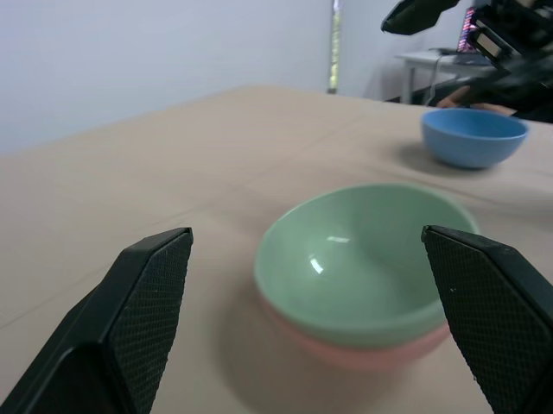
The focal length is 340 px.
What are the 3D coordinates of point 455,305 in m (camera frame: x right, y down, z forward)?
(0.045, 0.024, 0.084)

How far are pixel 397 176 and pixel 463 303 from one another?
14.77 inches

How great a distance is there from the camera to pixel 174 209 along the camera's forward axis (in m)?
0.391

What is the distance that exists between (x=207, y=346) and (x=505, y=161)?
452mm

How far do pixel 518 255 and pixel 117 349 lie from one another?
8.1 centimetres

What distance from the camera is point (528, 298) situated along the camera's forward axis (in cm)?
6.2

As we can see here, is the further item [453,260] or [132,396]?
[453,260]

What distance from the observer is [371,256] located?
0.830ft

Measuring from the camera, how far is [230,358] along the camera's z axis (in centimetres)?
21.7

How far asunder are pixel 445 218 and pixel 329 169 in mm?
248

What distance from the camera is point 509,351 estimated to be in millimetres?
64

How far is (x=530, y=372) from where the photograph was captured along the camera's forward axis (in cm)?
6.0

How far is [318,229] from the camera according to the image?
0.846ft

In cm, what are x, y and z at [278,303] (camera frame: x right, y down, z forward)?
(0.1, 4.9, 17.6)

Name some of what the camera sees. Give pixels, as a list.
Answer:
- blue bowl (473, 136)

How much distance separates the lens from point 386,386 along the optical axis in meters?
0.190

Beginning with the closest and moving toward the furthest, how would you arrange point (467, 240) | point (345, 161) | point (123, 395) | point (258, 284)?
point (123, 395) → point (467, 240) → point (258, 284) → point (345, 161)

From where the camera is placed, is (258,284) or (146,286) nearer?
(146,286)
